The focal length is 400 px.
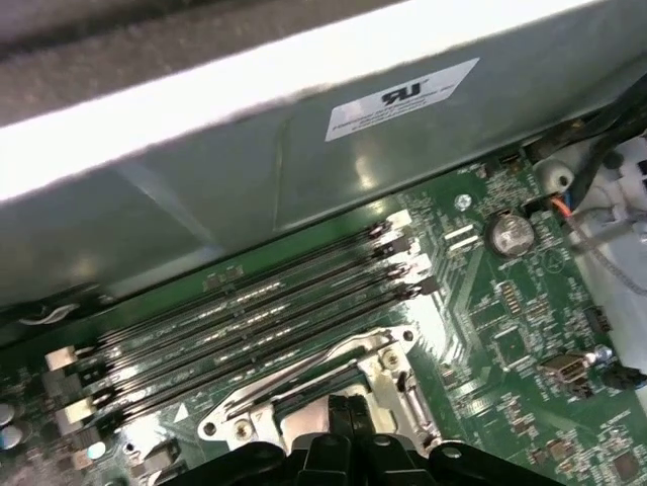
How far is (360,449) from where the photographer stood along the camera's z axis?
0.111 meters

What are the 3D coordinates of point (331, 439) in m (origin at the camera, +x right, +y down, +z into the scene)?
(0.002, 0.053, 0.110)

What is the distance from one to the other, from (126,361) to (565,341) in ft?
0.660

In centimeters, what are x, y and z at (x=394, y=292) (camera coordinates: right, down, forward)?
(3.2, 2.0, 18.3)

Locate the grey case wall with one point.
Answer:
(201,191)

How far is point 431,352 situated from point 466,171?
0.294 feet

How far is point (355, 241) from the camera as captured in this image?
0.182 meters

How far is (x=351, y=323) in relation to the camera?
0.179 m

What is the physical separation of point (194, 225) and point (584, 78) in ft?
0.424

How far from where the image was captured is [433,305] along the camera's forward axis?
0.186 m

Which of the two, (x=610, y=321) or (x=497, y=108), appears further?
(x=610, y=321)

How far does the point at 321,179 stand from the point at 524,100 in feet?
0.222

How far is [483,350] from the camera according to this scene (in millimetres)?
187

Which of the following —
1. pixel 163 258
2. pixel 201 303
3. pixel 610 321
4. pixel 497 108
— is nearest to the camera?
pixel 497 108

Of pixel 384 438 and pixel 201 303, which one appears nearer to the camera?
pixel 384 438

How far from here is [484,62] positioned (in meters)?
0.078

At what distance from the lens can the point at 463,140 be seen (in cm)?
14.4

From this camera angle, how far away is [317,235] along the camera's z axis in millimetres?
182
